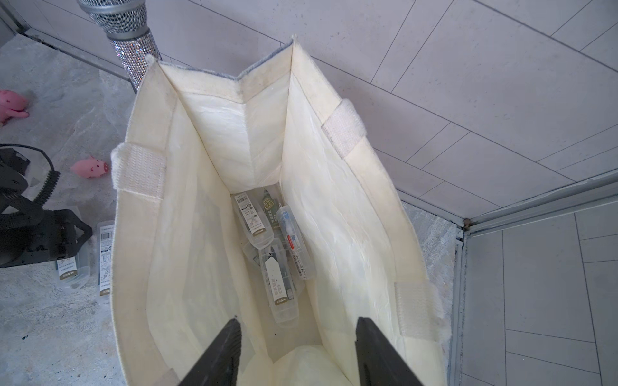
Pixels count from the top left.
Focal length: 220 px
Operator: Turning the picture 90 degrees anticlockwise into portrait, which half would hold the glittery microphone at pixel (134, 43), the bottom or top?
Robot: Bottom.
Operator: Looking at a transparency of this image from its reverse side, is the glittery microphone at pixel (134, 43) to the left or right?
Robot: Right.
